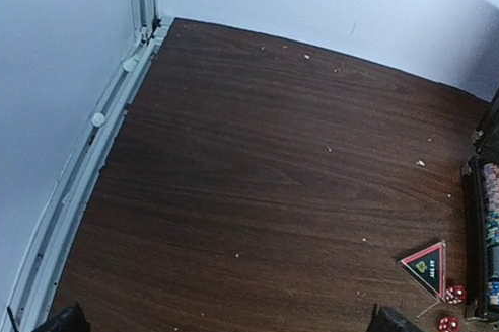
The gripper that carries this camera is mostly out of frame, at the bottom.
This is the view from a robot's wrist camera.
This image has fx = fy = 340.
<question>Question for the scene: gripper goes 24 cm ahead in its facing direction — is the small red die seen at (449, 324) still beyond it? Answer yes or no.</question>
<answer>no</answer>
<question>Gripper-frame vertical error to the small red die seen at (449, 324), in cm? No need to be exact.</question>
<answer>18 cm down</answer>
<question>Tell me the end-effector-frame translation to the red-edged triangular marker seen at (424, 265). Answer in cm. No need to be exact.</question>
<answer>21 cm right, then 14 cm down, then 17 cm forward</answer>
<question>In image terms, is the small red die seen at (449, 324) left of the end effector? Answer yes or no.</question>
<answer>no</answer>
